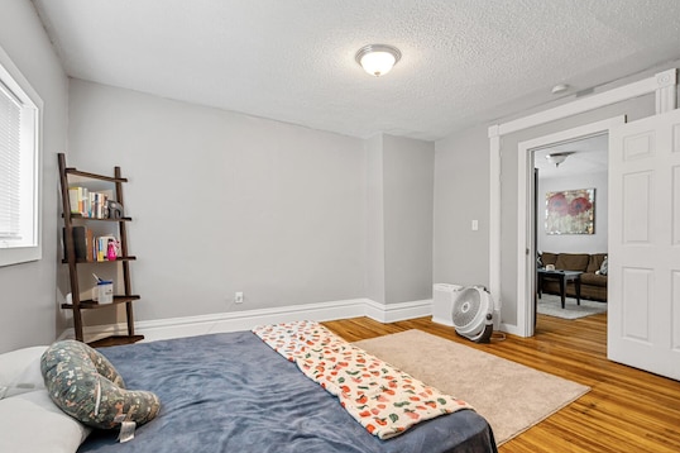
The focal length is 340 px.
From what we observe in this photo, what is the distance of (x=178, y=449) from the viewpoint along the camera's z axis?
1114mm

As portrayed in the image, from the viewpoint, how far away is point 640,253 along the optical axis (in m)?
2.68

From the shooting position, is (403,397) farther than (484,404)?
No

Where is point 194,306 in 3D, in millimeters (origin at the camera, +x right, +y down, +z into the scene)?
(-1508, 840, 3604)

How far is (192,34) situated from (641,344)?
162 inches

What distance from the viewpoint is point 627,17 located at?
2.13m

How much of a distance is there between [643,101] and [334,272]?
350 cm

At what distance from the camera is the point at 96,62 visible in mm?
2880

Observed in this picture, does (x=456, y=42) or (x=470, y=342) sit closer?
(x=456, y=42)

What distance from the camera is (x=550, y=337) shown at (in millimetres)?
3609

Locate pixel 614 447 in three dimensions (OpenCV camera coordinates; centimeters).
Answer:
(141, 113, 167)

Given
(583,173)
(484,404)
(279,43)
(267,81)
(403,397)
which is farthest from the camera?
(583,173)

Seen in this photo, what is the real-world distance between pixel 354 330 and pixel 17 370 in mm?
3004

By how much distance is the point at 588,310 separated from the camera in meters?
4.99

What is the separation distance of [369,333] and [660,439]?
250 centimetres

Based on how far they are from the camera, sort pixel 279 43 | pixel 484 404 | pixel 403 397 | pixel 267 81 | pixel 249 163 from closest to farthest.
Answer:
pixel 403 397 < pixel 484 404 < pixel 279 43 < pixel 267 81 < pixel 249 163

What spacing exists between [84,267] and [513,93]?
4.29 metres

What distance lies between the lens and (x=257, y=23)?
7.54 ft

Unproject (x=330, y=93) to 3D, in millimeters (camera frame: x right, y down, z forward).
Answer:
(-82, -1269, 3323)

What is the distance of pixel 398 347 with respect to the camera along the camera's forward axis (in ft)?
10.7

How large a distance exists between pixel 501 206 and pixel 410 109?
1.53 m

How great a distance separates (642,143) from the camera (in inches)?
105
